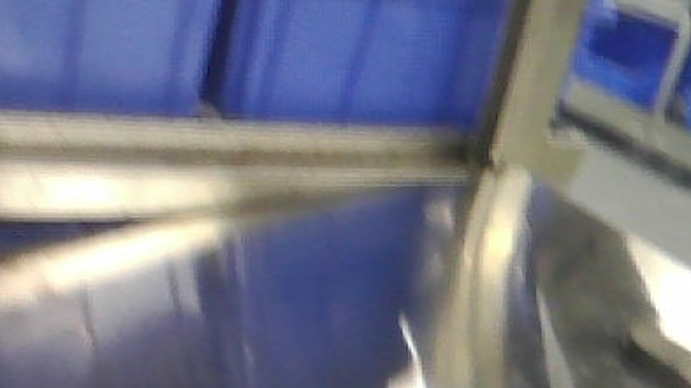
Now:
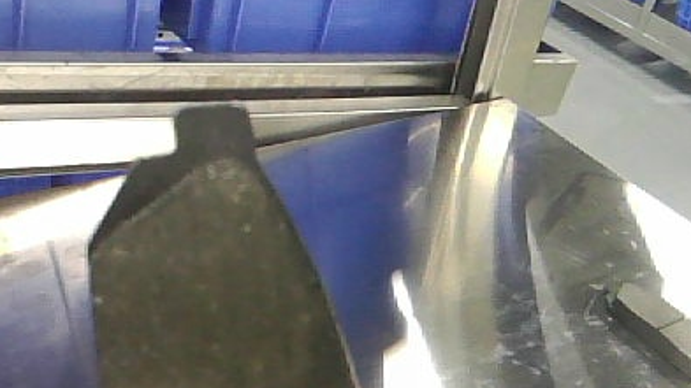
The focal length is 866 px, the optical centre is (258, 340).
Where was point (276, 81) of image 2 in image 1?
[304, 146]
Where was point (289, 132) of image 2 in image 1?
[315, 192]
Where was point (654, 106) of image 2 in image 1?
[666, 204]
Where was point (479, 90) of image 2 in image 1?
[493, 158]
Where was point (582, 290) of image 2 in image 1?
[595, 333]
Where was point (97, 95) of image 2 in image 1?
[138, 153]
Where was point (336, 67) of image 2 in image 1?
[359, 135]
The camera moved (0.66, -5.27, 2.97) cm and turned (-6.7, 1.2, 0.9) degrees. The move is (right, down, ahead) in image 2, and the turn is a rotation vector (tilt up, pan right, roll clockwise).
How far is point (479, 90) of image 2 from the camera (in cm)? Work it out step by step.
Match in image 1: (493, 158)
Lens distortion: small
With the camera's turn undone = (493, 158) rotated by (6.7, -1.2, -0.9) degrees = (477, 47)
Shift in y = 47 - 90 = -43 px
Pixels from centre = 47 - 340 = -293 px
Depth = (focal length * move down - pixels from centre * move ahead) / shift = (866 * (-5.27) - (-293) * 2.97) / (-43) = (-4563.82 - (-870.21)) / (-43) = -3693.61 / (-43) = 85.9 cm
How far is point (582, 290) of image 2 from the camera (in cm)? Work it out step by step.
Match in image 1: (595, 333)
Lens distortion: small
With the camera's turn undone = (595, 333) rotated by (6.7, -1.2, -0.9) degrees = (576, 226)
Shift in y = 226 - 290 = -64 px
Pixels from centre = 226 - 340 = -114 px
Depth = (focal length * move down - pixels from centre * move ahead) / shift = (866 * (-5.27) - (-114) * 2.97) / (-64) = (-4563.82 - (-338.58)) / (-64) = -4225.24 / (-64) = 66.0 cm
